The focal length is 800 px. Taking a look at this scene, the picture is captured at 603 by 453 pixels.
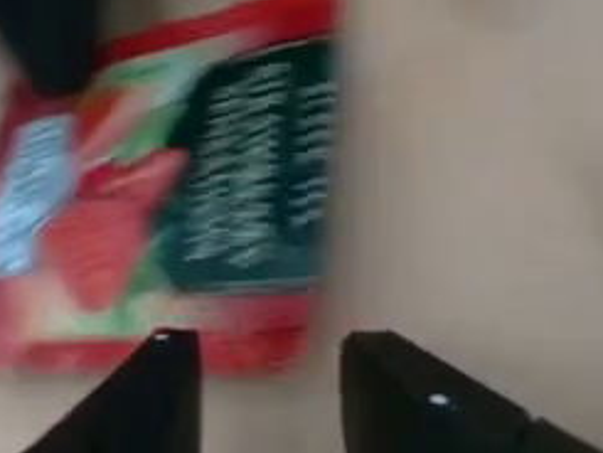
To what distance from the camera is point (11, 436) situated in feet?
0.47

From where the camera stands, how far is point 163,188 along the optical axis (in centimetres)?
14.0

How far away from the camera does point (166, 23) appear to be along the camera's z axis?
0.490ft

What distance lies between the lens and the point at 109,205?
144 millimetres

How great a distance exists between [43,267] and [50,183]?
0.65 inches

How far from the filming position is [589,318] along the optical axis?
0.11 m

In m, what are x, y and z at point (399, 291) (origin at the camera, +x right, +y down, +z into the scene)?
(0.014, 0.009, 0.118)

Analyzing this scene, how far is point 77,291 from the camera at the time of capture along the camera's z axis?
5.63 inches

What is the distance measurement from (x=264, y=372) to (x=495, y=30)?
0.06 meters

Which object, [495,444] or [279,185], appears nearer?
[495,444]

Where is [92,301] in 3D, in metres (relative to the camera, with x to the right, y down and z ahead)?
(-0.037, 0.013, 0.141)

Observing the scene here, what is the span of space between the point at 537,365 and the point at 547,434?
3.1cm

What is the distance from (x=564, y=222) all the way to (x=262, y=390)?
4.9 cm

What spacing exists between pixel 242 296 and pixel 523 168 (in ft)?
0.15

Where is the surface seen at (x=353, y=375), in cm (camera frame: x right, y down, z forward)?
(0.6, 1.8, 10.0)

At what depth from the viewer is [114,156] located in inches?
5.77

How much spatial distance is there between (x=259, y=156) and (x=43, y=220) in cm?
4.8

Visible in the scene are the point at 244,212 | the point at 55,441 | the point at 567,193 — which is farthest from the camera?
the point at 244,212

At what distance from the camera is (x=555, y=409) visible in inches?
4.18

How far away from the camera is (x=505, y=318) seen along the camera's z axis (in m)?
0.11

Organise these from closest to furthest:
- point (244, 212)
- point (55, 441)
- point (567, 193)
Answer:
point (55, 441), point (567, 193), point (244, 212)

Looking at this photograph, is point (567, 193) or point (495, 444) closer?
point (495, 444)

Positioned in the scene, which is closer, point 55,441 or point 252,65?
point 55,441
